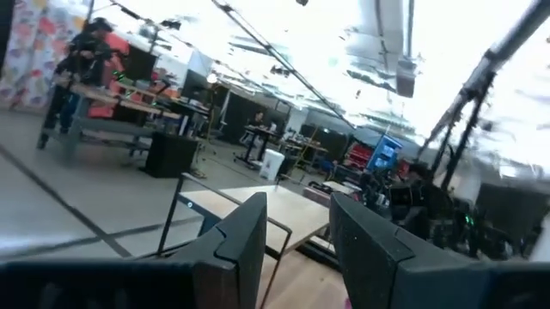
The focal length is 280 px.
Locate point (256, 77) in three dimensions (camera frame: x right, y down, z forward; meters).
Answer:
(-0.401, -1.559, 5.478)

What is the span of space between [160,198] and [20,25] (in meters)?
3.433

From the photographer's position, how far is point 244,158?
5675 mm

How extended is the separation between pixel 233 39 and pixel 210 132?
184.0 centimetres

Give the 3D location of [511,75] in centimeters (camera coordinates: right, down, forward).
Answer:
(312.2, -108.8, 365.7)

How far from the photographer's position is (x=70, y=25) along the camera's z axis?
171.08 inches

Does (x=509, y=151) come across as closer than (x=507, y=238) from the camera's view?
No

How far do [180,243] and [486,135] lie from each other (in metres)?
5.241

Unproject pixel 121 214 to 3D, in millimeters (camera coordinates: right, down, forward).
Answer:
(-1356, 501, 2414)

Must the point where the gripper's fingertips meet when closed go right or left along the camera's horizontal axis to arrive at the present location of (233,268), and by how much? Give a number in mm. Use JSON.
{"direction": "left", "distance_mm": 19}

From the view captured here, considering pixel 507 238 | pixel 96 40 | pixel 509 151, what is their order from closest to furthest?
pixel 507 238 < pixel 96 40 < pixel 509 151

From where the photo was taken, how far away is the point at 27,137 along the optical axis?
3.390 metres

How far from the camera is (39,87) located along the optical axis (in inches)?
168.86

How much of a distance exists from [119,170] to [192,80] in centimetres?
216.9

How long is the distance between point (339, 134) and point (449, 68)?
2.038 metres

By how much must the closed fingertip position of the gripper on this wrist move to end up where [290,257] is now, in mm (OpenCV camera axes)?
(24, 245, 622)

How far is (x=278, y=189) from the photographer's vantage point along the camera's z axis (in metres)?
0.762

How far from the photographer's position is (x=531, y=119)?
13.532 ft

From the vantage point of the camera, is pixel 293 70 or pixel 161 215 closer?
pixel 161 215

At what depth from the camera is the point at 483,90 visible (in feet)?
6.034

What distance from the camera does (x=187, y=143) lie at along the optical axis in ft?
12.757

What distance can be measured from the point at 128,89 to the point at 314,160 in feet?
11.023

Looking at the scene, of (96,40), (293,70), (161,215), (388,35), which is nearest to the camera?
(161,215)

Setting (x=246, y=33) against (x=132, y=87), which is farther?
(x=246, y=33)

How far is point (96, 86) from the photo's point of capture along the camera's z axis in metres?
3.349

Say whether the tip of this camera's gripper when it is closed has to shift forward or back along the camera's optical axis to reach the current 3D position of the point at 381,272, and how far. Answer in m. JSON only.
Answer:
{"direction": "back", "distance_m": 0.044}

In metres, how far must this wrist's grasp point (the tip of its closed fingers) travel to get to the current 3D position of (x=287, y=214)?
0.459
